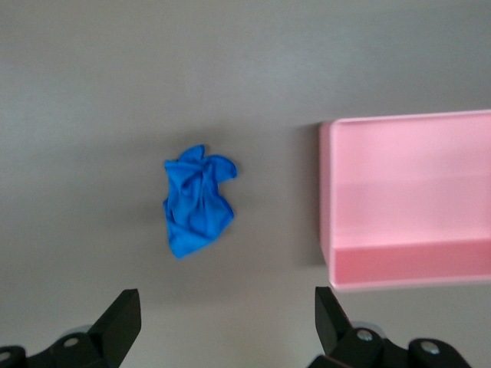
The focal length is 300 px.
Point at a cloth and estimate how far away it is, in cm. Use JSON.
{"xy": [198, 214], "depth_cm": 47.8}
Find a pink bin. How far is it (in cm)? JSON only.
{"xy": [406, 179], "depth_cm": 47.9}
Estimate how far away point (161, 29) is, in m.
0.423
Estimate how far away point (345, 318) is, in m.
0.118
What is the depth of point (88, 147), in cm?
47.1
